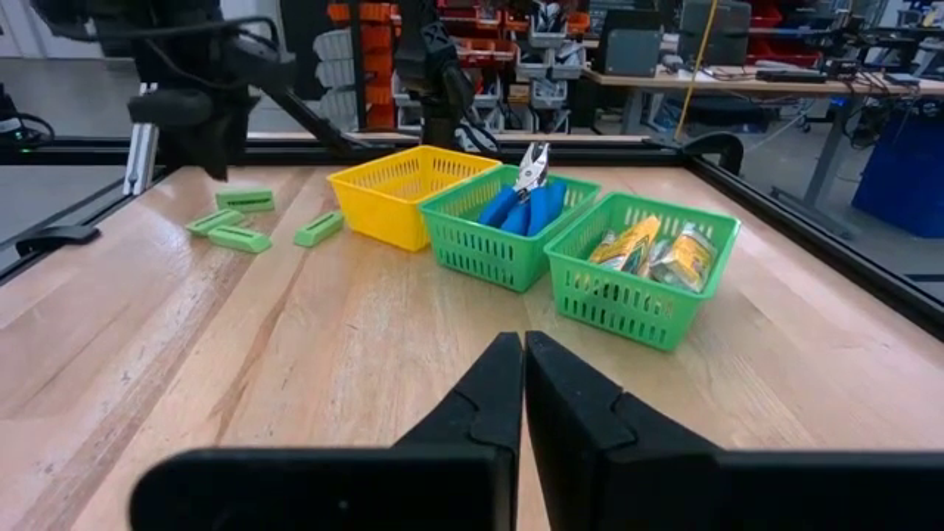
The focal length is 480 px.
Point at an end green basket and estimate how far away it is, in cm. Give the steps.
Pixel: (634, 307)
Endpoints: (559, 235), (715, 290)
Size in the image = √((715 − 559)² + (290 − 235)²) = 165 px
Physical size ≈ 11.7 cm
Distance from the camera = focal length × physical size ÷ size in the image = 480 × 11.7 ÷ 165 = 34.0 cm
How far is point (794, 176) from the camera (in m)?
3.14
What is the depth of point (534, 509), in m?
0.23
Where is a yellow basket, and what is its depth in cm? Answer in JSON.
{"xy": [378, 201], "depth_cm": 43.4}
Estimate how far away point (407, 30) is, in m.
0.58
